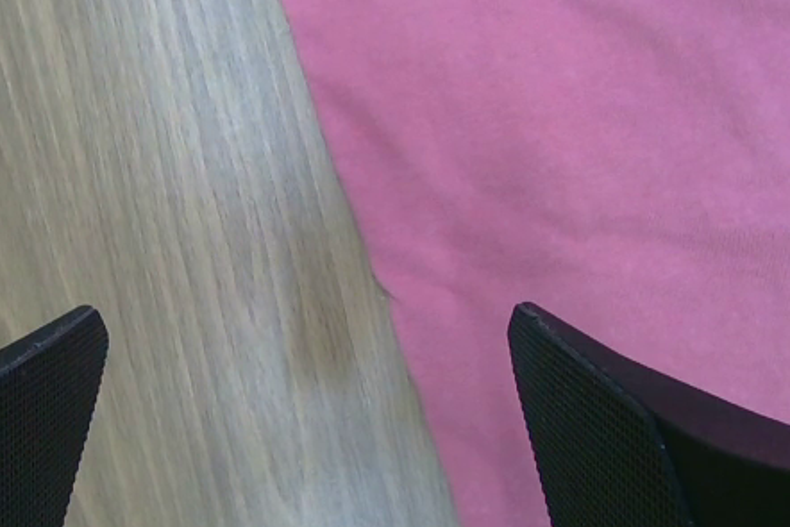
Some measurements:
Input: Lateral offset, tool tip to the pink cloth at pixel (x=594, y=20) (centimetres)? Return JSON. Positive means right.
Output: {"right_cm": 8.9}
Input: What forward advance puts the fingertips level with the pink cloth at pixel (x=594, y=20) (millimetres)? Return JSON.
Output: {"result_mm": 107}
